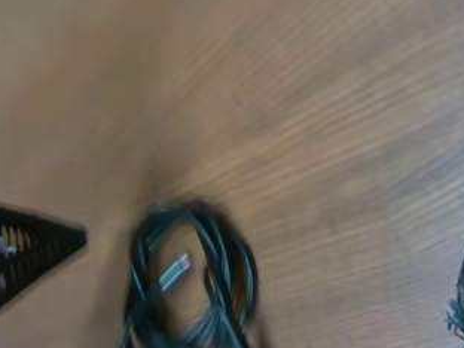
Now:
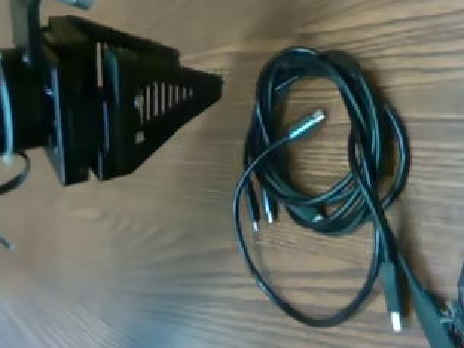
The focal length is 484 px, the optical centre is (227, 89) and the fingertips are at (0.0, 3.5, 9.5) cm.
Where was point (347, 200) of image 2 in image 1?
[211, 332]
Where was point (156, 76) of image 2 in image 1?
[20, 222]
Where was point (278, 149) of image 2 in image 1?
[154, 303]
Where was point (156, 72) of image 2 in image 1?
[20, 218]
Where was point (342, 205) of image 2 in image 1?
[208, 339]
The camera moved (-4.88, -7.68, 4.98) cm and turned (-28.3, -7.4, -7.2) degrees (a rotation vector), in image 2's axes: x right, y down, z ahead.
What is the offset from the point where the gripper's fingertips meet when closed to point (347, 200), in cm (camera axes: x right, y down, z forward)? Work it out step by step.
Same point in image 1: (211, 332)
Lens distortion: small
With the camera's turn undone = (211, 332) rotated by (28.3, 7.4, 7.2) degrees = (260, 76)
Parallax in y = 76 - 200 = -124 px
Pixels from centre = 76 - 89 = -13 px
Depth = (focal length * move down - pixels from centre * move ahead) / parallax = (484 * (-7.68) - (-13) * 4.98) / (-124) = (-3717.12 - (-64.74)) / (-124) = -3652.38 / (-124) = 29.5 cm
Right of the camera = (x - centre x) * depth / focal length = (347 - 227) * 29.5 / 484 = 7.3 cm
Down from the camera = (y - centre y) * depth / focal length = (200 - 89) * 29.5 / 484 = 6.8 cm
From the fingertips = (right, down, depth) - fingertips = (7.3, 6.8, 29.5) - (0.0, 3.5, 9.5) = (7.3, 3.3, 20.0) cm
If I closed now, would that point be between the fingertips? no
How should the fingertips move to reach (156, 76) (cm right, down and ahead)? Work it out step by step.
Same point in image 1: (20, 222)
Lens distortion: small
With the camera's turn undone = (20, 222) rotated by (28.3, 7.4, 7.2) degrees = (92, -45)
Parallax in y = -45 - 76 = -121 px
Pixels from centre = -45 - 89 = -134 px
Depth = (focal length * move down - pixels from centre * move ahead) / parallax = (484 * (-7.68) - (-134) * 4.98) / (-121) = (-3717.12 - (-667.32)) / (-121) = -3049.8 / (-121) = 25.2 cm
Right of the camera = (x - centre x) * depth / focal length = (156 - 227) * 25.2 / 484 = -3.7 cm
Down from the camera = (y - centre y) * depth / focal length = (76 - 89) * 25.2 / 484 = -0.7 cm
From the fingertips = (right, down, depth) - fingertips = (-3.7, -0.7, 25.2) - (0.0, 3.5, 9.5) = (-3.7, -4.2, 15.7) cm
If I closed now, would that point be between the fingertips? no
